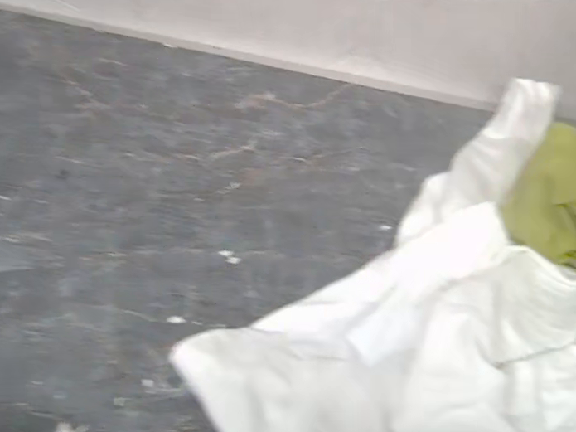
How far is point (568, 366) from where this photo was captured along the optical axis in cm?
27.2

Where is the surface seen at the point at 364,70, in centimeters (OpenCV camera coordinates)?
(7.5, -12.9, 53.3)

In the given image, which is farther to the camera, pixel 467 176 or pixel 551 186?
pixel 467 176

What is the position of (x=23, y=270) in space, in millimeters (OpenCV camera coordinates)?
(-152, 31, 353)

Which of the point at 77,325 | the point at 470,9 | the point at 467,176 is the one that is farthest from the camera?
the point at 470,9

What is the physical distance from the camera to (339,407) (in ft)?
0.909

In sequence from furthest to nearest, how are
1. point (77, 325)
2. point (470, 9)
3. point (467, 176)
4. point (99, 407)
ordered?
point (470, 9), point (467, 176), point (77, 325), point (99, 407)

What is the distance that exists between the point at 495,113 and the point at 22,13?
17.03 inches

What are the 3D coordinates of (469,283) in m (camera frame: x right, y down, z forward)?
(0.101, 0.035, 0.296)

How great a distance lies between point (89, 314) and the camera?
0.333 metres

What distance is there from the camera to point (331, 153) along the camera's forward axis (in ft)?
1.429

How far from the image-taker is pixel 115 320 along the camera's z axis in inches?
13.02

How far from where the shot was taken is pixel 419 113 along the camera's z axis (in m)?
0.476

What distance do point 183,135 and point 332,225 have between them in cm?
13.8

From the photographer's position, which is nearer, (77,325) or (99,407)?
(99,407)

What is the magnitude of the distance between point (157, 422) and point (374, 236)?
6.85 inches

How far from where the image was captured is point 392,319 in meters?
0.316

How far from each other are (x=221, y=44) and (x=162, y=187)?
204 millimetres

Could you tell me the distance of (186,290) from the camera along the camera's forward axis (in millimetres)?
346

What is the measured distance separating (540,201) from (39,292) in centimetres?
29.5

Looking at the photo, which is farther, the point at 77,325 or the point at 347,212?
the point at 347,212

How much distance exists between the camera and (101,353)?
0.317 meters

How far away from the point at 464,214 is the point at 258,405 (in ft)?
0.540
